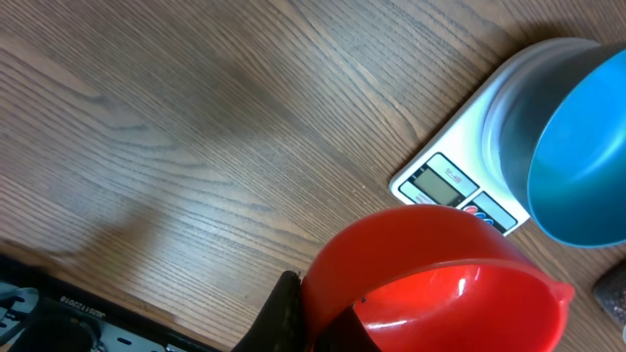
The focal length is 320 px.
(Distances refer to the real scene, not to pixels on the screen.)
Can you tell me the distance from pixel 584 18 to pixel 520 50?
6.1cm

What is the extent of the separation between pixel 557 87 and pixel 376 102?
0.137 meters

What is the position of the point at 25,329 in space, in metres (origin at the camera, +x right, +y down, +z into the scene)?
(-0.259, 0.137, 0.284)

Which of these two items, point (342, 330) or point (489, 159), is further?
point (489, 159)

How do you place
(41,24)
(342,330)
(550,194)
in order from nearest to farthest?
(342,330)
(41,24)
(550,194)

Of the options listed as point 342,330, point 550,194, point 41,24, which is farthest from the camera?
point 550,194

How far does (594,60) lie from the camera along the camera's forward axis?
0.209 meters

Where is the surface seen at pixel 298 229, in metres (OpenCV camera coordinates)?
(-0.016, 0.057, 0.345)

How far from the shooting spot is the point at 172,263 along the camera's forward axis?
344 millimetres

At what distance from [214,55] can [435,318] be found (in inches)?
9.83

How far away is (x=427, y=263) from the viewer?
0.072 meters

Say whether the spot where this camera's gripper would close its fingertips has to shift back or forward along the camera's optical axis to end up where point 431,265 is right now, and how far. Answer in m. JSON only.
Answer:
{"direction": "back", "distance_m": 0.024}

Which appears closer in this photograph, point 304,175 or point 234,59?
point 234,59

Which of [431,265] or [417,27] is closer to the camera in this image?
[431,265]

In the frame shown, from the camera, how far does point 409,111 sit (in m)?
0.306

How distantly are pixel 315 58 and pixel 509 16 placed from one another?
0.582 feet

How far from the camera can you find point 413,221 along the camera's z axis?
84 millimetres

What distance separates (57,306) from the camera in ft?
1.013

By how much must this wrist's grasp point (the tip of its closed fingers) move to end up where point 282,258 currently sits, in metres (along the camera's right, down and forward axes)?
(-0.035, 0.058, 0.262)

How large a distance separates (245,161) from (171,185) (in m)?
0.076

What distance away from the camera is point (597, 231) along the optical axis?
274 mm

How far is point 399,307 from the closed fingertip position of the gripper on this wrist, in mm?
44

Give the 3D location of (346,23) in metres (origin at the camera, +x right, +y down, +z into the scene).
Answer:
(0.028, -0.129, 0.268)

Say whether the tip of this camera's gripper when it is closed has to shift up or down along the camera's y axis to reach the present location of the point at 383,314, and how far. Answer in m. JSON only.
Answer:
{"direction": "down", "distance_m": 0.018}

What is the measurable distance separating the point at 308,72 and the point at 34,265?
13.48 inches

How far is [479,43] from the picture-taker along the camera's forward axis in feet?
0.943

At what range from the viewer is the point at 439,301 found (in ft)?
0.397
